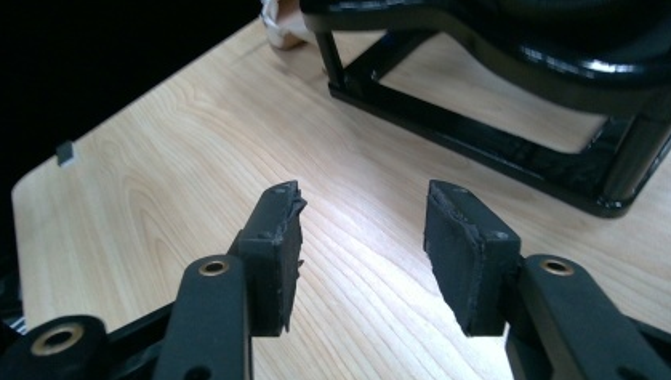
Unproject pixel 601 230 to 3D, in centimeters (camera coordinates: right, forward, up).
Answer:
(16.2, 21.0, -2.4)

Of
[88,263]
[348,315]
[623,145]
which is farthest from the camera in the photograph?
[88,263]

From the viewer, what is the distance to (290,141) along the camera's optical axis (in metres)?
0.339

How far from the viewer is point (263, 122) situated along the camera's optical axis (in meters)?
0.371

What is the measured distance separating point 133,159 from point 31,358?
401mm

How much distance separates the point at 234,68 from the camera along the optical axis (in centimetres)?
45.9

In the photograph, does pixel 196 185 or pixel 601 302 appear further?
pixel 196 185

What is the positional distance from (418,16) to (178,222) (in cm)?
26.0

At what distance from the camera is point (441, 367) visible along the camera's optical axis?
19.1 cm

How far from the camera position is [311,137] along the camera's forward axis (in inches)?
13.18

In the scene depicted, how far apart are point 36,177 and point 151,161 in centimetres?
18.2

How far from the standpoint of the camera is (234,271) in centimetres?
6.8

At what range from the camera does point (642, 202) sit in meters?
0.213

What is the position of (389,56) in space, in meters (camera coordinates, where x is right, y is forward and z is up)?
(0.056, 0.359, 0.137)

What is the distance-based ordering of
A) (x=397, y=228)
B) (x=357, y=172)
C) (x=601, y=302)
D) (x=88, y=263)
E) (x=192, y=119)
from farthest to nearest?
(x=192, y=119) > (x=88, y=263) > (x=357, y=172) > (x=397, y=228) > (x=601, y=302)

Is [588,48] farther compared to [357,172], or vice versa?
[357,172]

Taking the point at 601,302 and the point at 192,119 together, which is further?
the point at 192,119

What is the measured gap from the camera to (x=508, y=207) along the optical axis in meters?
0.236

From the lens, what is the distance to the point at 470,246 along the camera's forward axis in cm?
7.5

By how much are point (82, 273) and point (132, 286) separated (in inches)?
2.61

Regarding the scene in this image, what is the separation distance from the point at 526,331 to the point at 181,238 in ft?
0.963

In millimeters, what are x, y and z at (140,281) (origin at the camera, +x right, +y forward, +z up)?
(-163, 289, -76)

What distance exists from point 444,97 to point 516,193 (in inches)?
4.64
